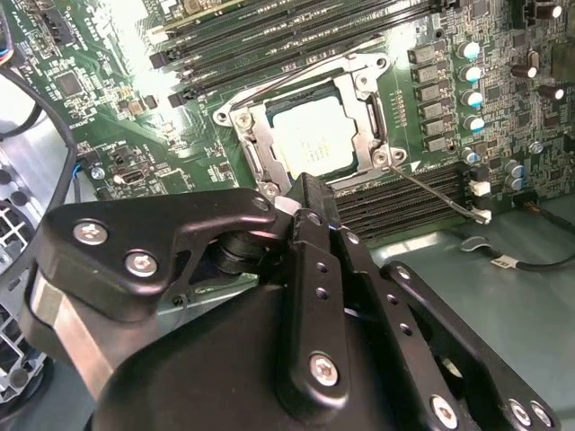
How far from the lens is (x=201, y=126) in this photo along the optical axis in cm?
21.3

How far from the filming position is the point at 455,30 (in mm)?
190

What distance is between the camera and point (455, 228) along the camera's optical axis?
24.8cm

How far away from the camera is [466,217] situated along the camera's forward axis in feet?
0.777

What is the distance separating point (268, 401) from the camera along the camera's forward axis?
60 millimetres

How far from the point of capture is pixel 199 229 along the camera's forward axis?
0.297 ft

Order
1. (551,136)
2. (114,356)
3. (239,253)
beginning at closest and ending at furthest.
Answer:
(114,356) → (239,253) → (551,136)

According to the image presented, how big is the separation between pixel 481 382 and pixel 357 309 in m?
0.034

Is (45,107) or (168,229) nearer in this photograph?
(168,229)

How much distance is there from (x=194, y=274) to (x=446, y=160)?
18.6cm

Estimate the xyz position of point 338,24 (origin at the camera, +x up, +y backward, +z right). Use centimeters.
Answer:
(10.0, -18.6, 2.7)

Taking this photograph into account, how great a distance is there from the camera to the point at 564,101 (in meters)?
0.208

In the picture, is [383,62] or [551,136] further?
[551,136]

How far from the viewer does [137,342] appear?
6.7 centimetres

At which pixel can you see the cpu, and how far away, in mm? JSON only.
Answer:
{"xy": [313, 136], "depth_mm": 208}

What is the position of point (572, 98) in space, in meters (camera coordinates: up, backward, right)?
(0.068, -0.207, 0.169)

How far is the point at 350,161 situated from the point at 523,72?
0.104 m

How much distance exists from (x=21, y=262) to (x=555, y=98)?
11.65 inches
